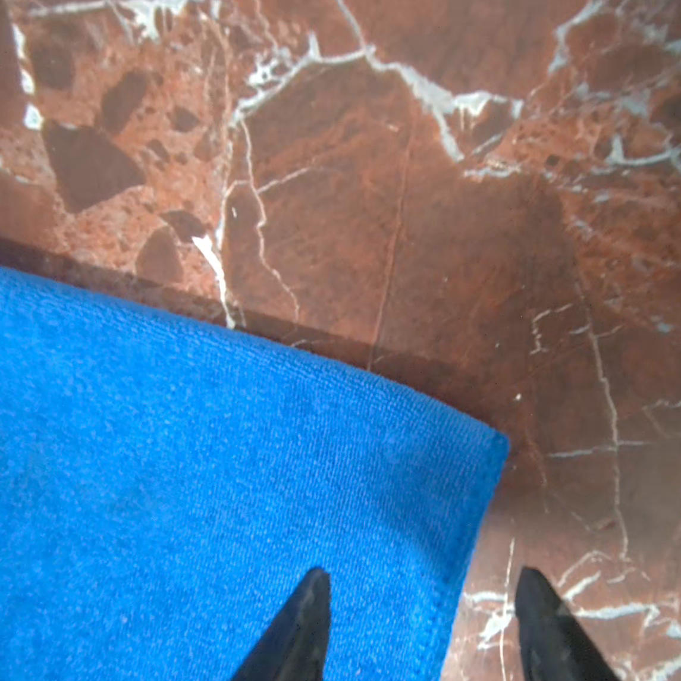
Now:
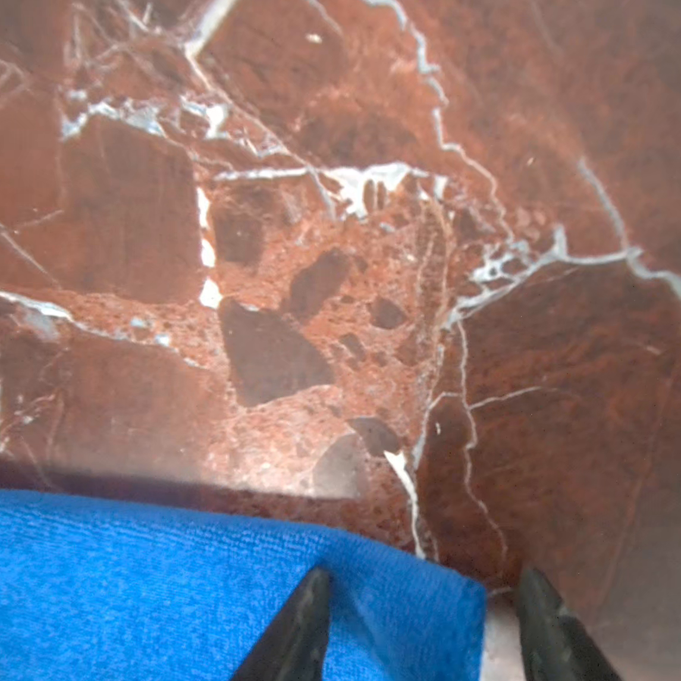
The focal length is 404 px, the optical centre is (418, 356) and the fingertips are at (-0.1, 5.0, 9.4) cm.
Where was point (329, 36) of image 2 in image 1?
out of view
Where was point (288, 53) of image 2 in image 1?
out of view
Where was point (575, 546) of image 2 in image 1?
[351, 297]
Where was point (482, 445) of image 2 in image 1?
[270, 222]
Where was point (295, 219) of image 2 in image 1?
[99, 45]
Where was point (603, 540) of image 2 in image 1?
[372, 289]
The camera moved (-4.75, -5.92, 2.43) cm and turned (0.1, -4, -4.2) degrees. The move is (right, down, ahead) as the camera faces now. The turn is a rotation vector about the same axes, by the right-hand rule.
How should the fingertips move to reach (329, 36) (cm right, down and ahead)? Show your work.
Match in image 1: out of view, so can't triangulate
Depth ≈ 9.4 cm
Right of the camera ≈ -2.1 cm
Down from the camera ≈ -7.0 cm
From the fingertips = (right, down, depth) − fingertips = (-2.1, -7.0, 9.4) − (-0.1, 5.0, 9.4) = (-2.0, -12.0, 0.0) cm
Between the fingers? no
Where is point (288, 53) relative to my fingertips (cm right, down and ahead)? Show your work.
Match in image 1: out of view, so can't triangulate
Depth ≈ 9.6 cm
Right of the camera ≈ -3.1 cm
Down from the camera ≈ -6.8 cm
From the fingertips = (right, down, depth) − fingertips = (-3.1, -6.8, 9.6) − (-0.1, 5.0, 9.4) = (-3.0, -11.8, 0.2) cm
Between the fingers? no
